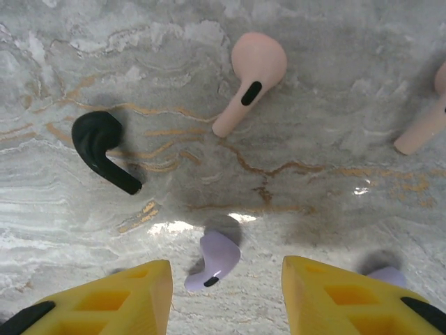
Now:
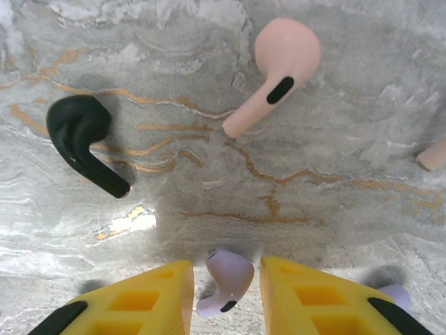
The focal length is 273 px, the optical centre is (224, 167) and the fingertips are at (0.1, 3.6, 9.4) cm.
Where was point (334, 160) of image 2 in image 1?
[317, 151]
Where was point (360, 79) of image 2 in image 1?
[330, 76]
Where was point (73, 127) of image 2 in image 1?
[92, 138]
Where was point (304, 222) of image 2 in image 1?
[296, 210]
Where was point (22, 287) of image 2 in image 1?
[64, 276]
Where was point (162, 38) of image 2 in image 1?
[157, 58]
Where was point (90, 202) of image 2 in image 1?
[111, 200]
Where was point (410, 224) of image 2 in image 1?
[398, 208]
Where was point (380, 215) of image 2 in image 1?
[368, 200]
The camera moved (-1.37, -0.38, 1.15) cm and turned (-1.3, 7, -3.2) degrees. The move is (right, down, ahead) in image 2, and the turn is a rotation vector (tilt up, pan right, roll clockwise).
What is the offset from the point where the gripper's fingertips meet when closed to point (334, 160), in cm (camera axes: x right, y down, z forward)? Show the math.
Same point in image 1: (317, 151)
Lens distortion: small
Without the rotation = (317, 151) rotated by (1.3, -7, 3.2) degrees = (282, 150)
Shift in x = 282 - 334 = -52 px
Pixels from centre = 282 - 224 = 58 px
Depth = (focal length × move right - pixels from centre × move ahead) / shift = (273 × (-1.37) - 58 × 1.15) / (-52) = (-374.01 - 66.7) / (-52) = -440.71 / (-52) = 8.5 cm
Right of the camera = (x - centre x) × depth / focal length = (334 - 224) × 8.5 / 273 = 3.4 cm
Down from the camera = (y - centre y) × depth / focal length = (160 - 167) × 8.5 / 273 = -0.2 cm
Offset = (right, down, depth) - fingertips = (3.4, -0.2, 8.5) - (0.1, 3.6, 9.4) = (3.3, -3.8, -0.9) cm
Between the fingers? no
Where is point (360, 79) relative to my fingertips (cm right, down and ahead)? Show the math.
Same point in image 1: (330, 76)
Lens distortion: small
Without the rotation = (330, 76) rotated by (1.3, -7, 3.2) degrees = (299, 78)
Shift in x = 299 - 360 = -61 px
Pixels from centre = 299 - 224 = 75 px
Depth = (focal length × move right - pixels from centre × move ahead) / shift = (273 × (-1.37) - 75 × 1.15) / (-61) = (-374.01 - 86.25) / (-61) = -460.26 / (-61) = 7.5 cm
Right of the camera = (x - centre x) × depth / focal length = (360 - 224) × 7.5 / 273 = 3.7 cm
Down from the camera = (y - centre y) × depth / focal length = (79 - 167) × 7.5 / 273 = -2.4 cm
Offset = (right, down, depth) - fingertips = (3.7, -2.4, 7.5) - (0.1, 3.6, 9.4) = (3.6, -6.0, -1.9) cm
Between the fingers? no
